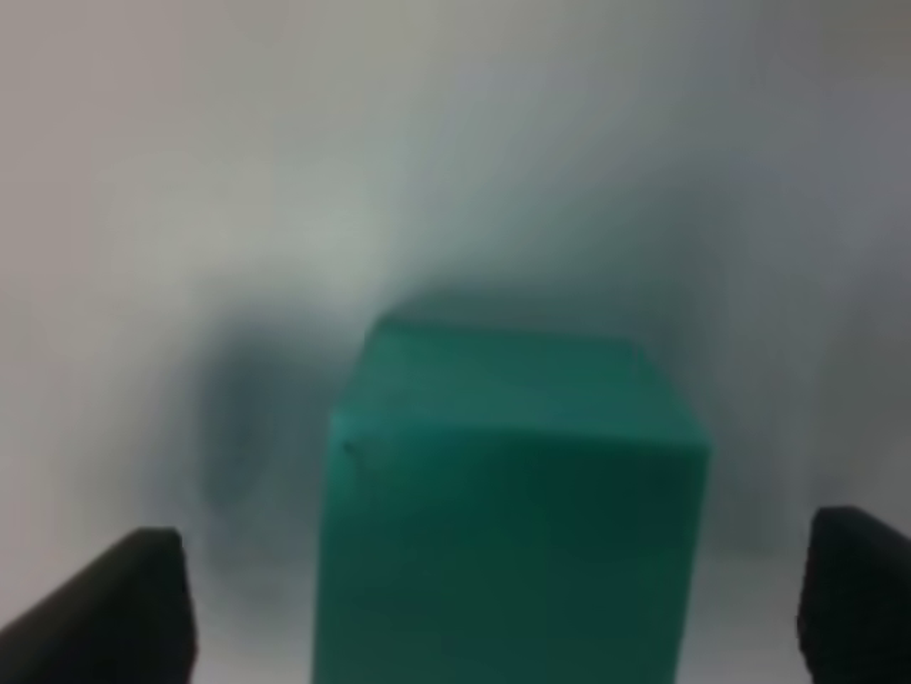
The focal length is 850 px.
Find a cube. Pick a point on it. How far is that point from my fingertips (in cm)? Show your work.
Where the fingertips would meet: at (485, 567), depth ≈ 12.0 cm
Cube: at (514, 499), depth ≈ 10.1 cm
Ahead = object depth − fingertip depth = 10.1 − 12.0 = -1.9 cm
Right of the fingertips ≈ 0.3 cm
Down from the fingertips ≈ -1.3 cm
Straight-line distance = √(ahead² + right² + down²) = √((-1.9)² + 0.3² + (-1.3)²) = 2.3 cm
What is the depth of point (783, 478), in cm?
13.3
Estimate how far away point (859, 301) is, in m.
0.126
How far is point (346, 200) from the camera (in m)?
0.125
